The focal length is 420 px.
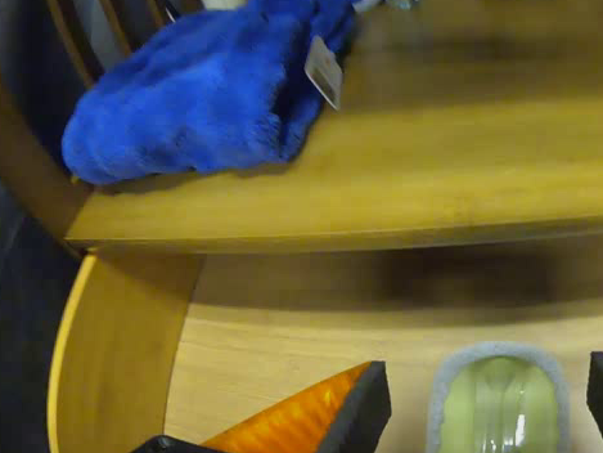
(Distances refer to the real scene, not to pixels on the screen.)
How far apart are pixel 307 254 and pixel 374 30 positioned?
21.5cm

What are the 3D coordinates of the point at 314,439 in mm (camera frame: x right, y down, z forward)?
(-3, 66, 104)

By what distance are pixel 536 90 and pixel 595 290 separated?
152 mm

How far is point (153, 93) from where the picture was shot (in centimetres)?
20.7

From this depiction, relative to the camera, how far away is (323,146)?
0.706 ft

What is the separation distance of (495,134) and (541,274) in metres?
0.13

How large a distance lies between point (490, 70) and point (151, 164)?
206 mm

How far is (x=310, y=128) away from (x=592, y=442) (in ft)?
0.84

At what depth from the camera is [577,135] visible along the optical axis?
154mm

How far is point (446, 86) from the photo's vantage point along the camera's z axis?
8.49 inches

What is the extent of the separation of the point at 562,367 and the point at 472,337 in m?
0.06

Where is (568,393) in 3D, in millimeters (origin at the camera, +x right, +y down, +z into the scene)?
(138, 114, 185)

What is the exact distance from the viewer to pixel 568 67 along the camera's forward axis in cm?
19.1

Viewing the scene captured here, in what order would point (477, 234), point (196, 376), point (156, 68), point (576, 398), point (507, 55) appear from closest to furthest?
point (477, 234), point (576, 398), point (507, 55), point (156, 68), point (196, 376)

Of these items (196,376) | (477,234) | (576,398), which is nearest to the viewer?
(477,234)

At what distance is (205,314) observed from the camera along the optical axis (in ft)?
1.12

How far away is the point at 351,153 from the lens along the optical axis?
0.20 meters

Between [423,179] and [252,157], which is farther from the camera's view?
[252,157]

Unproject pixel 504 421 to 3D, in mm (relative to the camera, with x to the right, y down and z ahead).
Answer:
(90, 116, 173)

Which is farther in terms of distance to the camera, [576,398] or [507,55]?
[507,55]

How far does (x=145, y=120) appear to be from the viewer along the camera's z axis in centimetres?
20.6

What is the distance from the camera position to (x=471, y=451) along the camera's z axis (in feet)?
0.56
